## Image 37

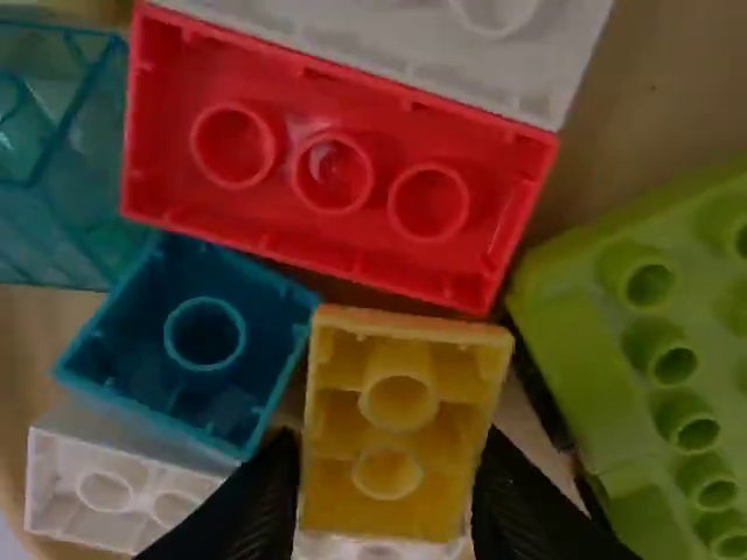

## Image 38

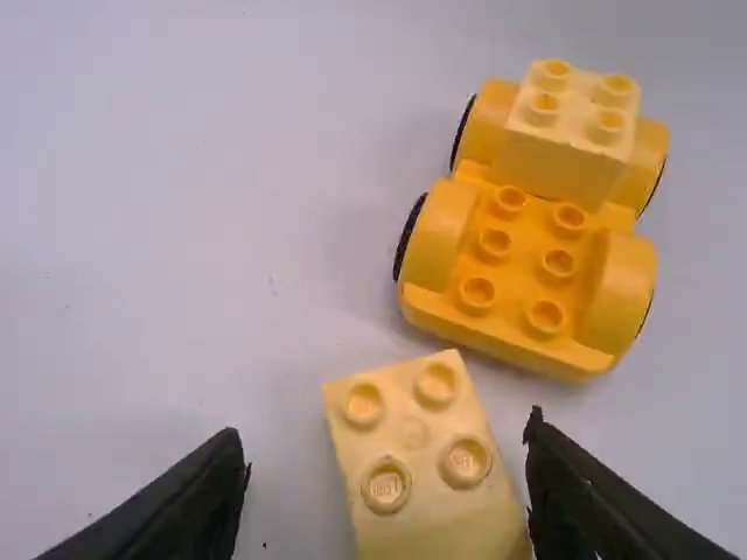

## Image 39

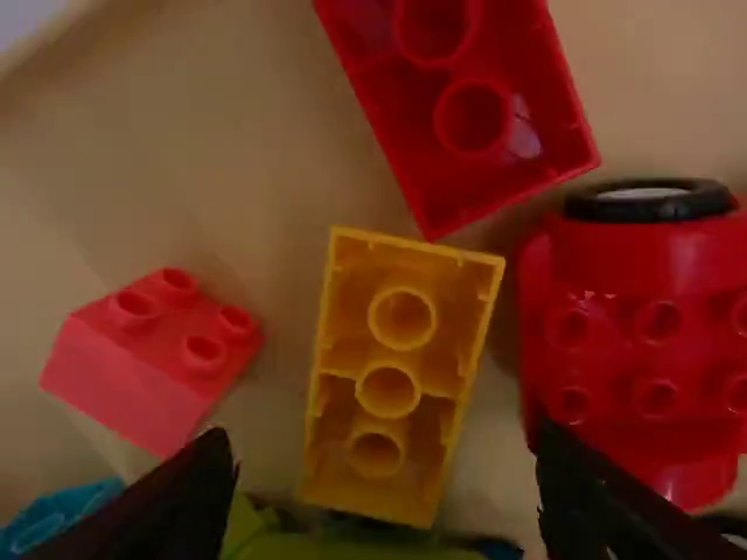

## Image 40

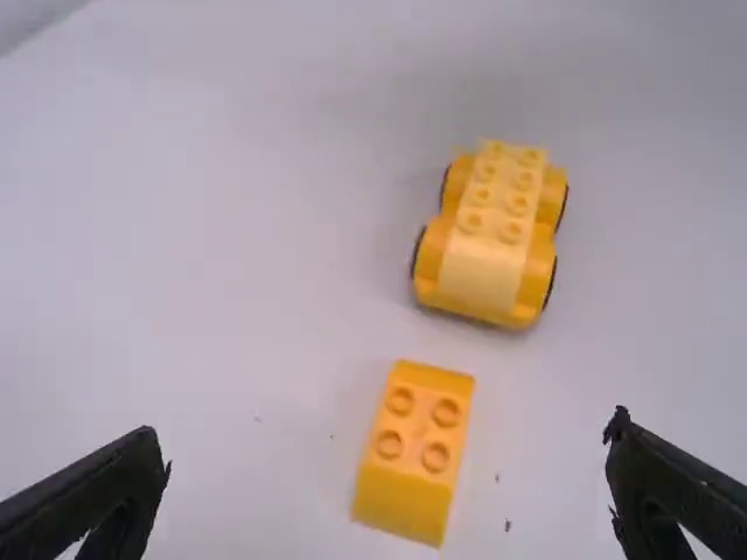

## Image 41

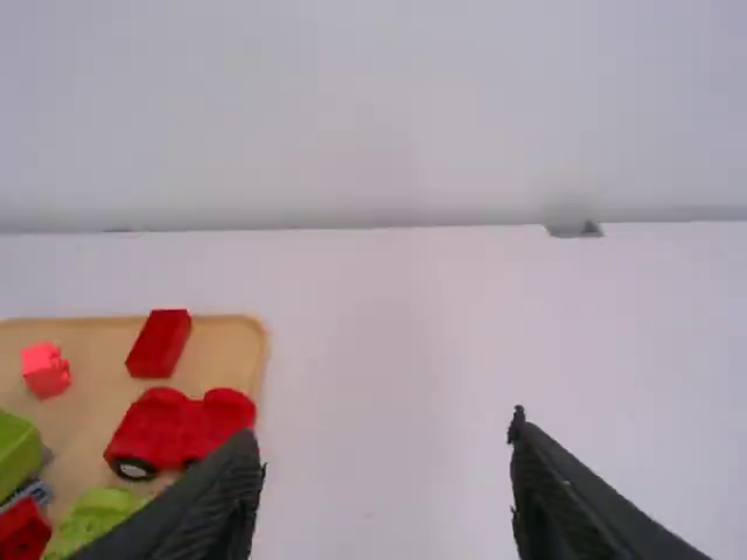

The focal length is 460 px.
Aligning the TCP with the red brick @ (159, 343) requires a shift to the left.
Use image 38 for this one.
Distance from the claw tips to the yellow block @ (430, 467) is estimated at 11 mm.
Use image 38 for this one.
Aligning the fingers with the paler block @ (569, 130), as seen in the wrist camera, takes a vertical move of 57 mm up.
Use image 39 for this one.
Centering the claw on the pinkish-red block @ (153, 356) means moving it 45 mm to the left and 21 mm up.
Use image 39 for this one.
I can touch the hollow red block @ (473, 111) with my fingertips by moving 14 mm to the right, 65 mm up and 10 mm forward.
